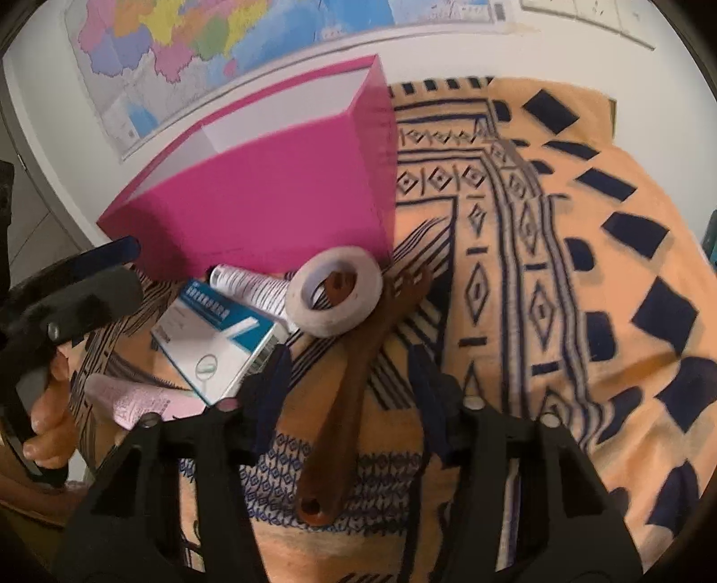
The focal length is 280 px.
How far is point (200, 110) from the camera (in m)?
0.41
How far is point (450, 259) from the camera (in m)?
0.17
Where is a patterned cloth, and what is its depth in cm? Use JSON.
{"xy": [571, 298], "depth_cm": 12.4}
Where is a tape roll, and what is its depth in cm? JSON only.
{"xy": [330, 322], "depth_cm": 14.3}
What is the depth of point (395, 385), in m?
0.13
